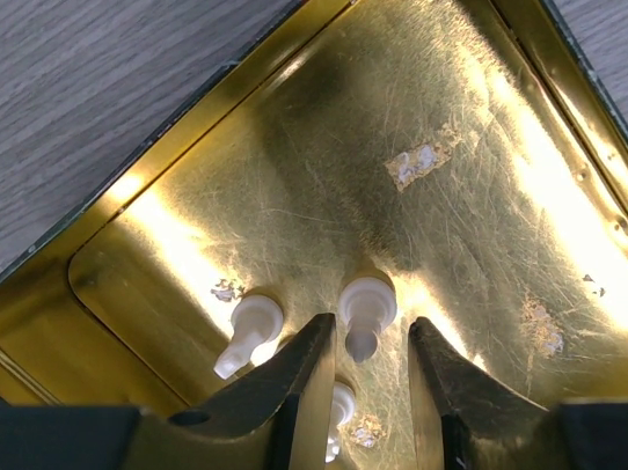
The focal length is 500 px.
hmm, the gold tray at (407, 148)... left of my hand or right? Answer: Should be right.
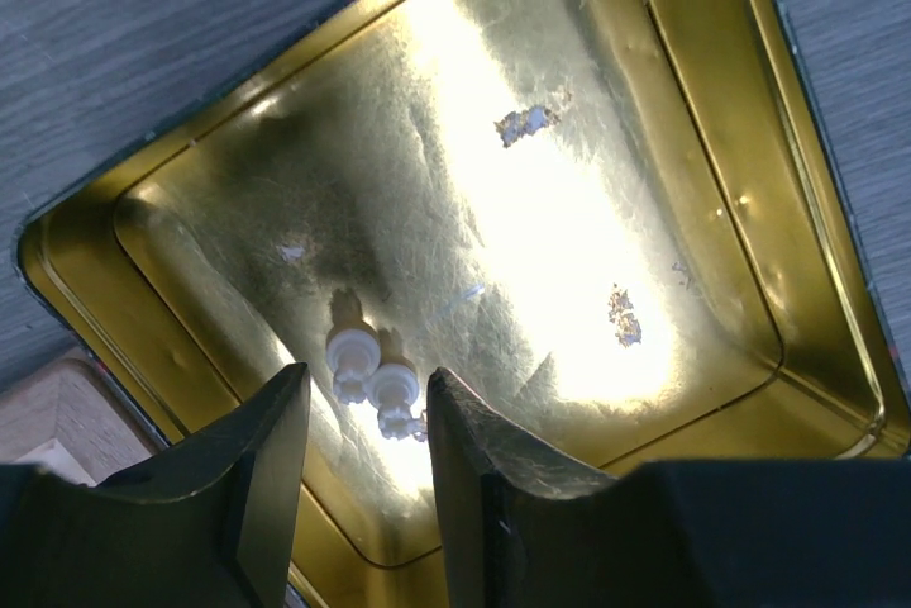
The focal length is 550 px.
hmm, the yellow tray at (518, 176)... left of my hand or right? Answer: Should be right.
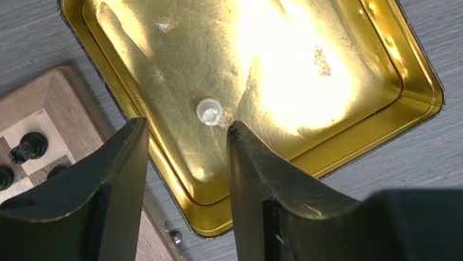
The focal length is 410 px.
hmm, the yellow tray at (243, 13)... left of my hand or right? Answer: Should be right.
